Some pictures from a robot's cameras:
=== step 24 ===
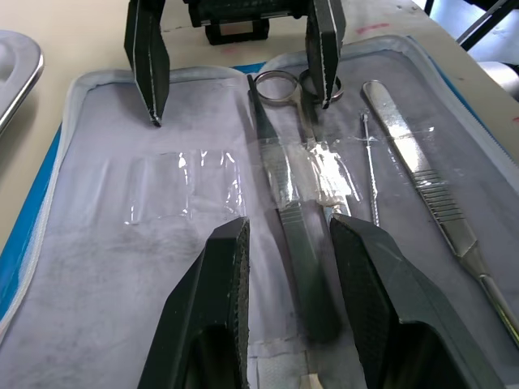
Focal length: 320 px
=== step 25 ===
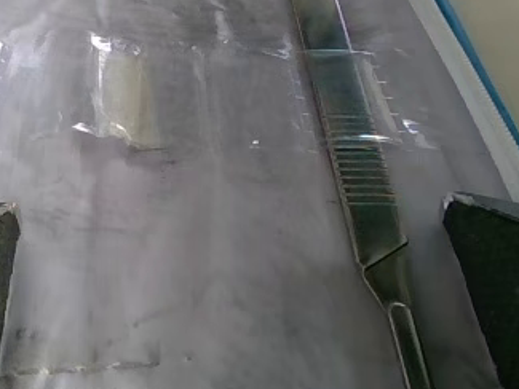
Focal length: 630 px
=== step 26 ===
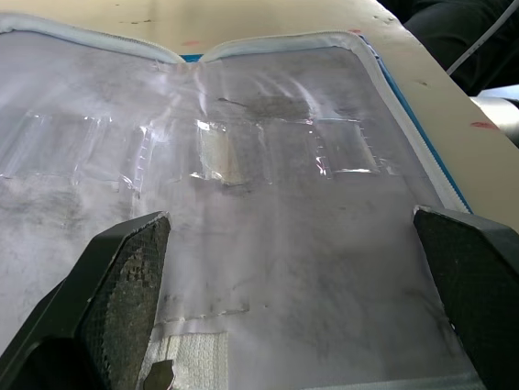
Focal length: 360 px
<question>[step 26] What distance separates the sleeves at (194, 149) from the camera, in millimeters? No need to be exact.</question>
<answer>About 124 millimetres</answer>
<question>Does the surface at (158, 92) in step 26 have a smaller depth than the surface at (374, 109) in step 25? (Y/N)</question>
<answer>N</answer>
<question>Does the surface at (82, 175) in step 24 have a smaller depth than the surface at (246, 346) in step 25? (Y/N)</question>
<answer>N</answer>
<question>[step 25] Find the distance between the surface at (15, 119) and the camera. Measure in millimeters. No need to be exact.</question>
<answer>About 113 millimetres</answer>
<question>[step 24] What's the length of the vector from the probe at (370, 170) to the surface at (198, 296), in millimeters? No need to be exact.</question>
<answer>About 83 millimetres</answer>
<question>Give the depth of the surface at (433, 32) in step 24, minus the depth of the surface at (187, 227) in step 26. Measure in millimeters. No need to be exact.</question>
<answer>78 millimetres</answer>
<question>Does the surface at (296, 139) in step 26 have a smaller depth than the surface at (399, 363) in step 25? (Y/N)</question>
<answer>N</answer>
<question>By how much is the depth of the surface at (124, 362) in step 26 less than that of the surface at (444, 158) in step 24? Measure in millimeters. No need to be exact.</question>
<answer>49 millimetres</answer>
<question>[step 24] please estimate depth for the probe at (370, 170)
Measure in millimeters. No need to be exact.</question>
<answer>About 120 millimetres</answer>
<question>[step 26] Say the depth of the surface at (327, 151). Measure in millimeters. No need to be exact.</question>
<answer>About 121 millimetres</answer>
